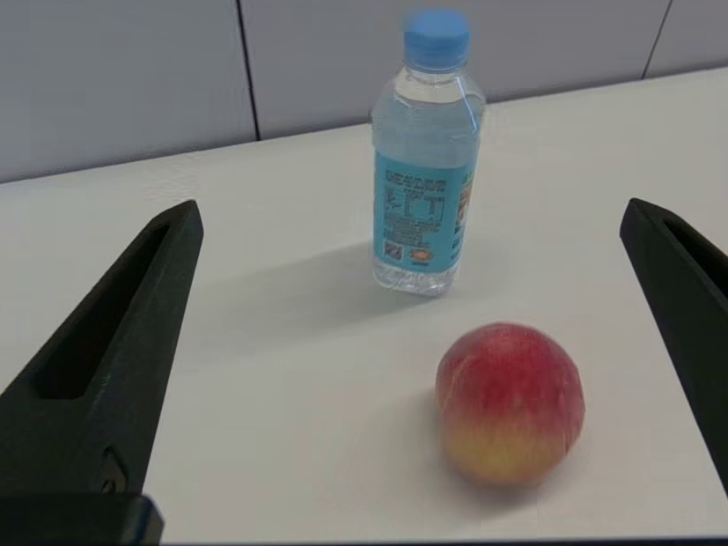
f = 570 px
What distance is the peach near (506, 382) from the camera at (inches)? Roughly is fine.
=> 10 in
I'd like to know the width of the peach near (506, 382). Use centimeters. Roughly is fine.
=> 7 cm
